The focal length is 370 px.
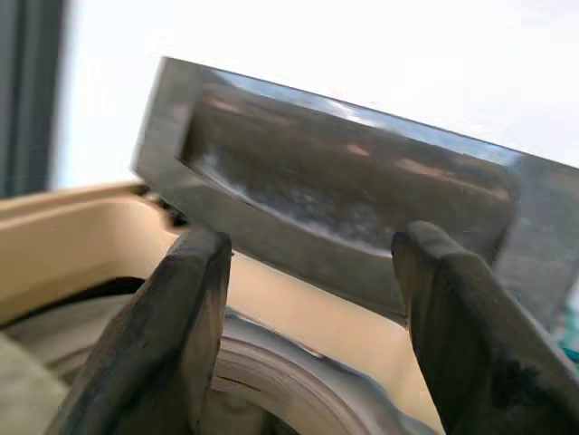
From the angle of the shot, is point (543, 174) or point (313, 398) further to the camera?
point (313, 398)

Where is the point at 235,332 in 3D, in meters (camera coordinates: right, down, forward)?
(-0.062, 0.137, 0.423)

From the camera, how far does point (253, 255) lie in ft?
1.25

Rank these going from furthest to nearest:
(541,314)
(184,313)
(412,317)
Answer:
(541,314) > (412,317) > (184,313)

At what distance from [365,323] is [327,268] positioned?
2.51 inches

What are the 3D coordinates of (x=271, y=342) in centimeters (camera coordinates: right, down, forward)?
(-2.0, 14.3, 40.7)

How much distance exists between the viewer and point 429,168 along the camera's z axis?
1.076 feet

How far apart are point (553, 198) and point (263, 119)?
26.8cm

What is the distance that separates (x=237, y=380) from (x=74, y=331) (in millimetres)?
186

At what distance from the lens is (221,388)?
17.47 inches

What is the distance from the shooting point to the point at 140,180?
446 mm

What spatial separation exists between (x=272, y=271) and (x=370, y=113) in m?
0.19

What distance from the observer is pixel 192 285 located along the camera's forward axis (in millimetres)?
66

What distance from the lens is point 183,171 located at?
16.17 inches

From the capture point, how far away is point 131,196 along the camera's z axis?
1.379 ft

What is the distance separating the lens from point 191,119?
405 millimetres

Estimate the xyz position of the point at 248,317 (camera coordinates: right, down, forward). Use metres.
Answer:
(-0.046, 0.116, 0.407)

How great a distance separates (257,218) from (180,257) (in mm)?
306

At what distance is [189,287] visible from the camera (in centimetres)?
6.5

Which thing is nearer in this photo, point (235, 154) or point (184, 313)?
point (184, 313)

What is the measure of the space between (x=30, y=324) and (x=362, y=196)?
0.33 metres

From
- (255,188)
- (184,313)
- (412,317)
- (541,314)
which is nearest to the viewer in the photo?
(184,313)

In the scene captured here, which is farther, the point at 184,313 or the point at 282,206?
the point at 282,206
